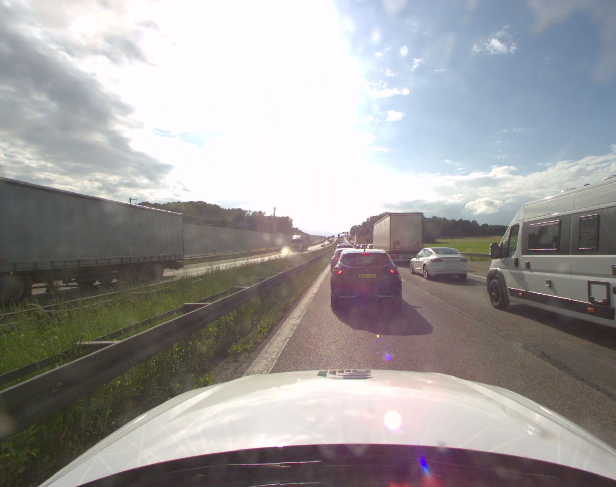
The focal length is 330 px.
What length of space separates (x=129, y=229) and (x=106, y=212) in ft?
5.61

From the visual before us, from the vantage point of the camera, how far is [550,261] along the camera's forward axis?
5395mm

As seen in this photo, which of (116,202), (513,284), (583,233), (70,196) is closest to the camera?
(583,233)

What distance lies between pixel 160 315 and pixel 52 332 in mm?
1363

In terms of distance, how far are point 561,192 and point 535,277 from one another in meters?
1.60

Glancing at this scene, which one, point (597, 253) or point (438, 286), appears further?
point (438, 286)

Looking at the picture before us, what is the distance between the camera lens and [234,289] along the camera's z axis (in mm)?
6948

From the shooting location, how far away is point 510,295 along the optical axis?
22.4 feet

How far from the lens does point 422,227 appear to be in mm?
24371

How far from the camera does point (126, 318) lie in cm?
408

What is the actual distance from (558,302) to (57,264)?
51.4ft

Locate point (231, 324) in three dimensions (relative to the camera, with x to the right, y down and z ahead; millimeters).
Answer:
(-1228, 1310, 5529)

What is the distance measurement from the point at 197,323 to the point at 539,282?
5945 mm

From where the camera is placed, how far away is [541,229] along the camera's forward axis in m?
6.02

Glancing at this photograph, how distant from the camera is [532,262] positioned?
5.84 m

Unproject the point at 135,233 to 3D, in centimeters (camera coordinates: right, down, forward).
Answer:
(-876, -49, 1793)

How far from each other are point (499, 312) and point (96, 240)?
51.5 feet

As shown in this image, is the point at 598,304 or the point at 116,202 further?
the point at 116,202

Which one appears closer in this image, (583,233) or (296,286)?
(583,233)

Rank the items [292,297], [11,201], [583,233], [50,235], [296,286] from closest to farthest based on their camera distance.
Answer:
[583,233]
[292,297]
[296,286]
[11,201]
[50,235]

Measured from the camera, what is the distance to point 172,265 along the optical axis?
21.4 meters

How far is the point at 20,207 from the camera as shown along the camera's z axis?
11.9m

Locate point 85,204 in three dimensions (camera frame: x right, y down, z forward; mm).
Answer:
(-9187, -1619, 14761)
